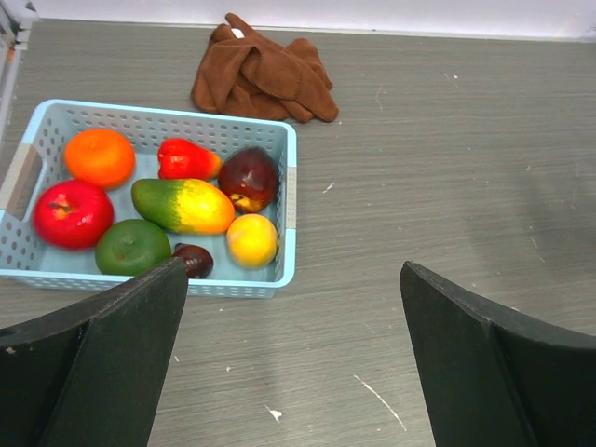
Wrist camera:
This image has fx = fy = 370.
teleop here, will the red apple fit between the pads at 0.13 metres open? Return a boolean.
True
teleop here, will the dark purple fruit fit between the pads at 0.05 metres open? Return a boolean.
False
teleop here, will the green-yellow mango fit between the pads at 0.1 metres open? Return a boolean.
True
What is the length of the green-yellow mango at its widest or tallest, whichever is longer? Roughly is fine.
0.11 metres.
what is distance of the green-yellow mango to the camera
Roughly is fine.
0.40 metres.
